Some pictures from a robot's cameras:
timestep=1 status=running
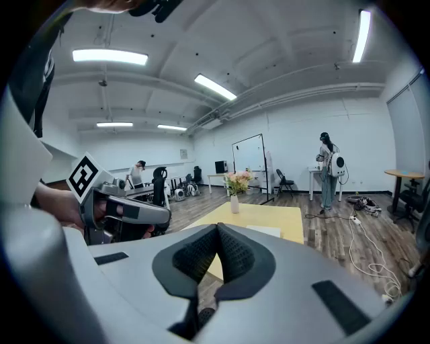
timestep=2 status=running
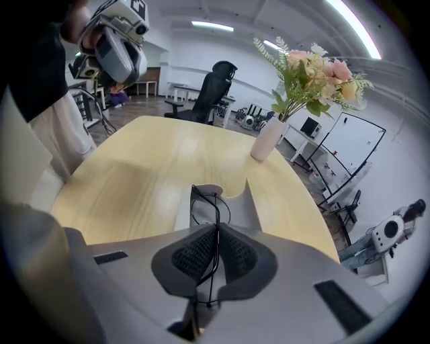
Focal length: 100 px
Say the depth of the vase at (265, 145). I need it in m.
about 0.27 m
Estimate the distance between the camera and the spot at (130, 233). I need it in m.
about 0.09 m
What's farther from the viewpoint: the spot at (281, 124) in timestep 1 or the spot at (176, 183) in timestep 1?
the spot at (176, 183) in timestep 1
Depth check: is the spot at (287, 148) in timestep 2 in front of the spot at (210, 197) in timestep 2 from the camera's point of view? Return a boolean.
false
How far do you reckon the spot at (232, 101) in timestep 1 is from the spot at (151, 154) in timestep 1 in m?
about 4.03 m
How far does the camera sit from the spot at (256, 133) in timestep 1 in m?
about 3.40 m
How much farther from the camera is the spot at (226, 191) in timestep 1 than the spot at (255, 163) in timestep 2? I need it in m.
3.87 m
